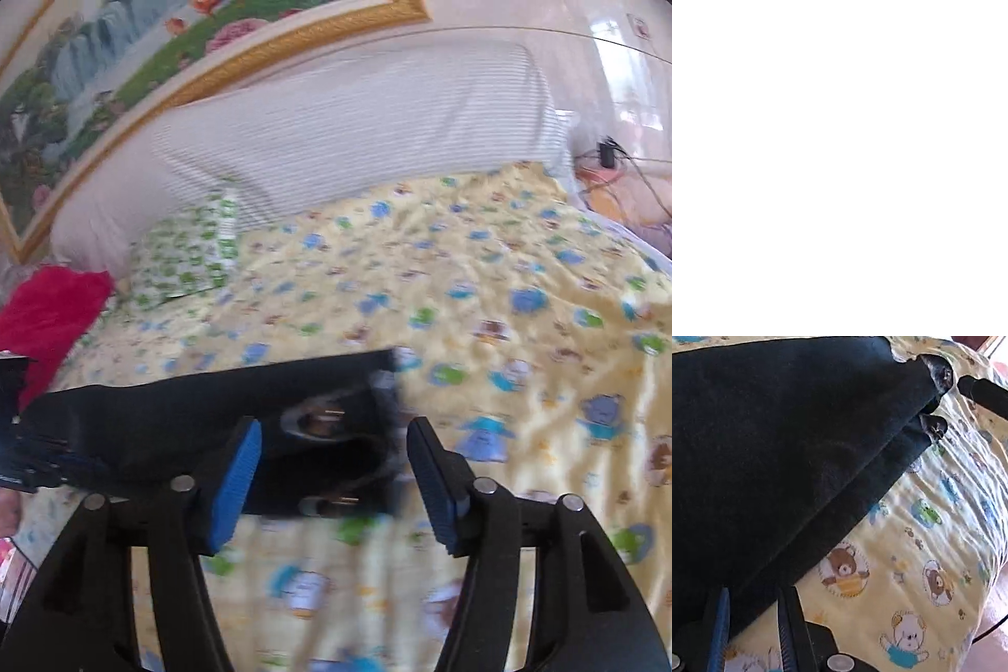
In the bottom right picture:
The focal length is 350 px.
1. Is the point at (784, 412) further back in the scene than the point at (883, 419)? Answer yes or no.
no
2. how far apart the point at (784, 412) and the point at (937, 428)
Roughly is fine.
16 centimetres
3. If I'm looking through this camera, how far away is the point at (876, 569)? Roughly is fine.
20 centimetres
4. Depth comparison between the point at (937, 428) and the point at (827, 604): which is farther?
the point at (937, 428)
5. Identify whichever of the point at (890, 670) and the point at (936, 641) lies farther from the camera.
the point at (936, 641)
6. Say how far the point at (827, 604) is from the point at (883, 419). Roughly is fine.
14 centimetres
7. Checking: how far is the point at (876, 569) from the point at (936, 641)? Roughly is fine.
6 centimetres
